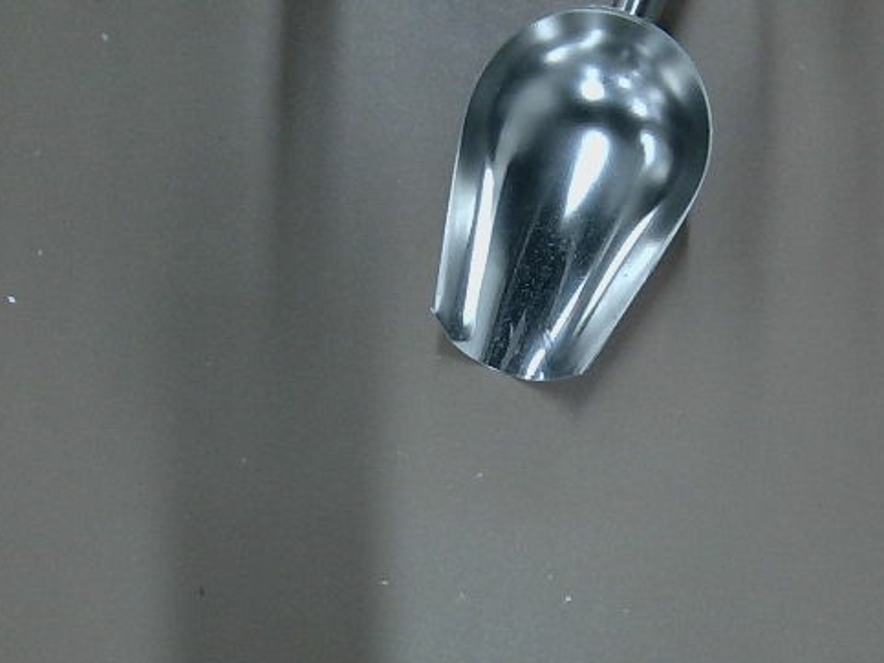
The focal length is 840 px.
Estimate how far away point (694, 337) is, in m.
0.38
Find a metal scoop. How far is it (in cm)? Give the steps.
Pixel: (588, 125)
Opposite edges: (462, 139), (697, 189)
Apparent span = sqrt((697 - 462)^2 + (189 - 139)^2) = 240 px
True span ≈ 9.8 cm
Distance = focal length * true span / apparent span = 840 * 9.8 / 240 = 34.3 cm
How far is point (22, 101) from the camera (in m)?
0.36
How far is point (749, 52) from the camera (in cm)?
37.7
